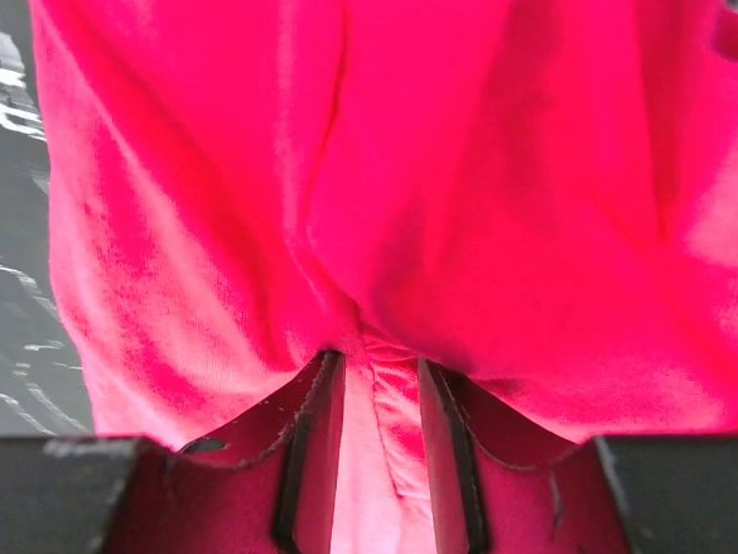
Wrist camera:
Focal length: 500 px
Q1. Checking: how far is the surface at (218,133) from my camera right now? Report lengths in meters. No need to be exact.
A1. Somewhere near 0.12m.

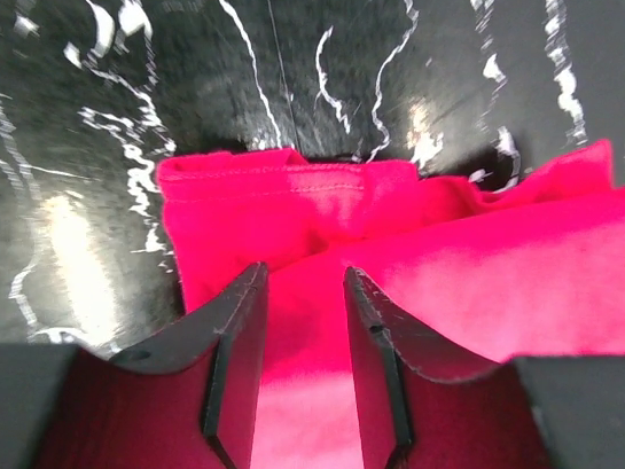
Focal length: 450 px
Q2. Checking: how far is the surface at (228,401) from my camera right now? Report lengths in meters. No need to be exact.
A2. Somewhere near 0.09m.

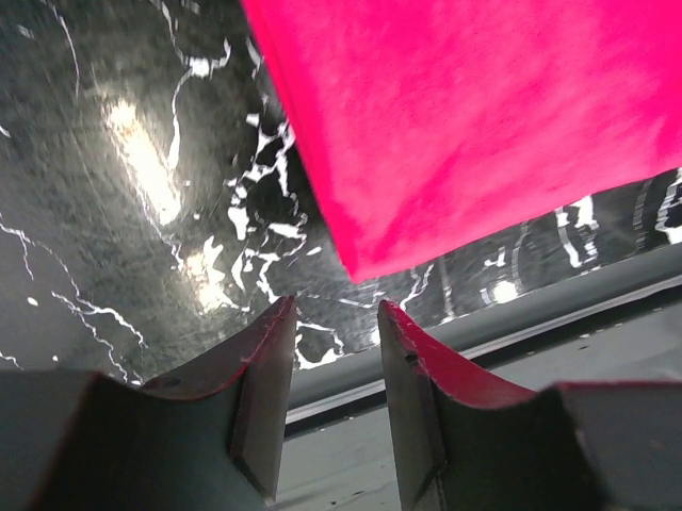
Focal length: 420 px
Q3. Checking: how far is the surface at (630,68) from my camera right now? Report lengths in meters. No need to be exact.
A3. Somewhere near 0.17m.

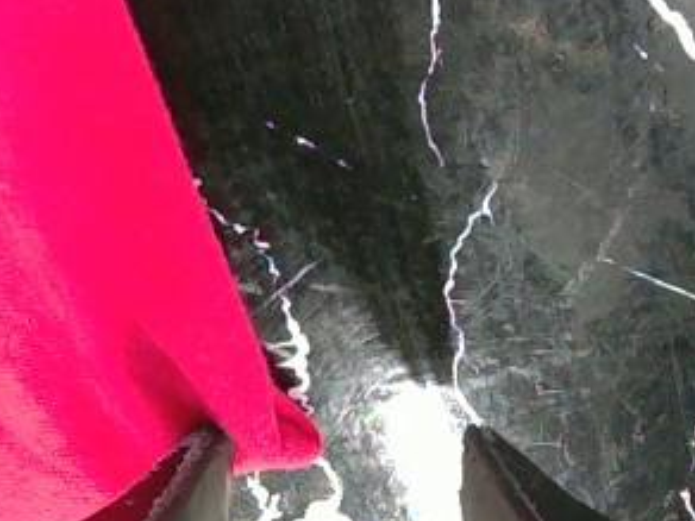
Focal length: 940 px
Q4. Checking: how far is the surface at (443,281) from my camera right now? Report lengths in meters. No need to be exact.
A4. Somewhere near 0.15m.

